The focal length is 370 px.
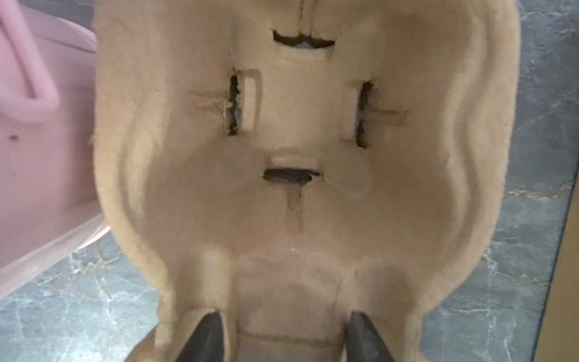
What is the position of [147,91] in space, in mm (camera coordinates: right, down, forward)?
(-36, -22, 90)

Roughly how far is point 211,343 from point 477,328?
0.126m

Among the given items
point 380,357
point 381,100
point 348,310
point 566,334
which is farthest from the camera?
point 566,334

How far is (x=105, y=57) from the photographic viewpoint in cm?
8.7

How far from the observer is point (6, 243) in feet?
0.259

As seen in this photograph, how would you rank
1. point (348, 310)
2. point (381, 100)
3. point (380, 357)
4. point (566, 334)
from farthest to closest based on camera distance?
point (566, 334)
point (381, 100)
point (348, 310)
point (380, 357)

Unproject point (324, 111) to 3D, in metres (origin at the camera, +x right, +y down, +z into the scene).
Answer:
(0.013, -0.024, 0.130)

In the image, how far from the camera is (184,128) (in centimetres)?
10.4

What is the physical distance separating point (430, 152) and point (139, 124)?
0.076 m

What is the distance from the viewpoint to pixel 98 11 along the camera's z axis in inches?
3.34

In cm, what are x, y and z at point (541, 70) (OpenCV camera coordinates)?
(10.5, -4.4, 15.0)

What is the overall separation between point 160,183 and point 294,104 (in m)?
0.054

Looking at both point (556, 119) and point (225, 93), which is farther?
point (556, 119)

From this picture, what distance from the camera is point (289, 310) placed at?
9.8 centimetres

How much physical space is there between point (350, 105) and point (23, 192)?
0.096 m

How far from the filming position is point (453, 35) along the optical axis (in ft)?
0.301

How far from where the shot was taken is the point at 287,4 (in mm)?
107

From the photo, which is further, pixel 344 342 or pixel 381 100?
pixel 381 100

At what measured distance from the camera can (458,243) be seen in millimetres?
97

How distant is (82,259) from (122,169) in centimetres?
8.6

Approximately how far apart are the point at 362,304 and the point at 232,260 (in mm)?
35

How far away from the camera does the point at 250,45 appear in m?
0.122

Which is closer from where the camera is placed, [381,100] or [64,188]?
[64,188]
